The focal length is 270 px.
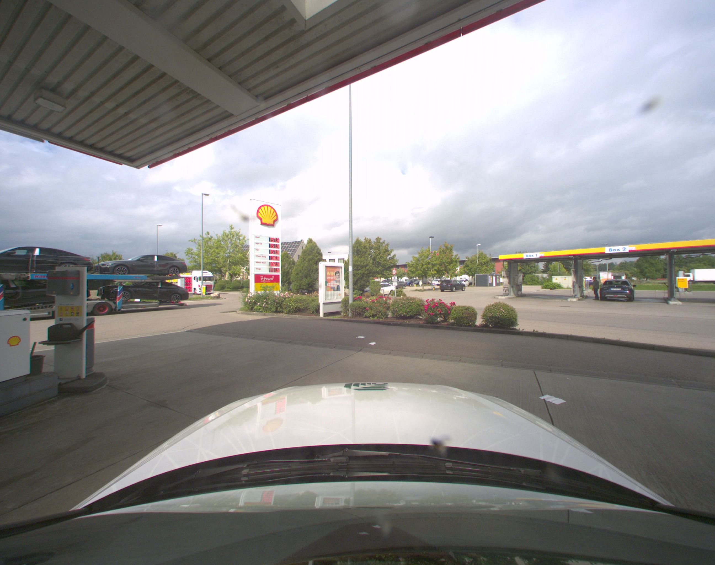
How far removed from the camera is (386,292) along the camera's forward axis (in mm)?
29883

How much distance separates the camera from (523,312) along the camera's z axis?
1396 cm

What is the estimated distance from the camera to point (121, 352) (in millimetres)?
6470

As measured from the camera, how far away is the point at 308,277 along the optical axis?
32.6 metres

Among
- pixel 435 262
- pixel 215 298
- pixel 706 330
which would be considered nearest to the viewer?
pixel 706 330

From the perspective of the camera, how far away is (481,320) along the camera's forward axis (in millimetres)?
8588

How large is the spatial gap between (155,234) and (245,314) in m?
44.8

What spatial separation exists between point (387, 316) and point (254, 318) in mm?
6575

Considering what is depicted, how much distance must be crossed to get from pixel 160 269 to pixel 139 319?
5.71 m

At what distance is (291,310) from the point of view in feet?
44.8

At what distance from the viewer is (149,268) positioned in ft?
56.8

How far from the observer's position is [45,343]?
392 cm

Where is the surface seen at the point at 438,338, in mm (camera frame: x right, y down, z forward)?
(2048, 1537, 7251)

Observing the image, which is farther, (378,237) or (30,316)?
(378,237)

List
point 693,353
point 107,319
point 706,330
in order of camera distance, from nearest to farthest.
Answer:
1. point 693,353
2. point 706,330
3. point 107,319

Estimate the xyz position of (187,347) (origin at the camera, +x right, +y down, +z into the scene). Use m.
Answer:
(-4.57, 1.72, 6.98)

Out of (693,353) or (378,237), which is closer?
(693,353)

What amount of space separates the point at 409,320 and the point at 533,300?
15111 mm

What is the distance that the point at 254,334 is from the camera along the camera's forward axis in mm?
8582

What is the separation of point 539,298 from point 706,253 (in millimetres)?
9661

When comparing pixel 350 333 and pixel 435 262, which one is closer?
pixel 350 333

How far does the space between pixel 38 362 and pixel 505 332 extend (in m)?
9.58

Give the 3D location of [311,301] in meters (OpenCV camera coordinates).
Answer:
(-2.75, 1.07, 14.32)
